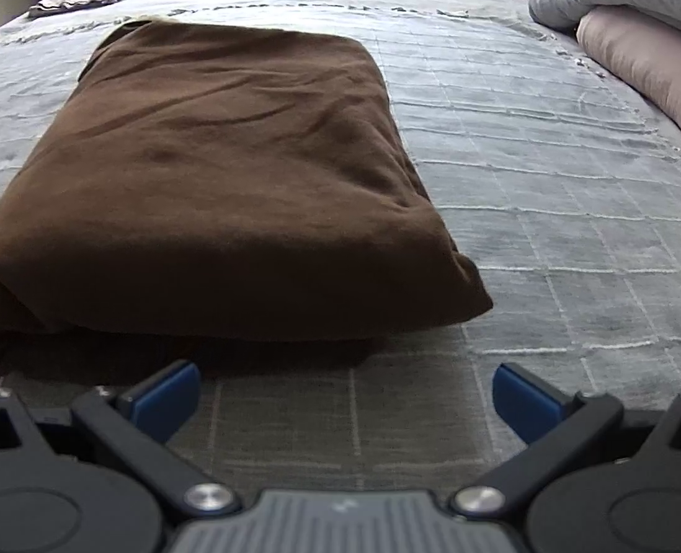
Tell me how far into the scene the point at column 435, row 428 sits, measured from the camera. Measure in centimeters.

about 22.3 cm

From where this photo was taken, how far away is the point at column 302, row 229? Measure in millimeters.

about 201 mm

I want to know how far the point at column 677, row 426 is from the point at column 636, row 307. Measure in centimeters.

about 26.1 cm

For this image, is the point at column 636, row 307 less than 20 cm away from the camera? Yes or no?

no

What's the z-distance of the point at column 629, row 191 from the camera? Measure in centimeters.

about 38.9 cm

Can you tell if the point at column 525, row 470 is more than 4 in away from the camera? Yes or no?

no

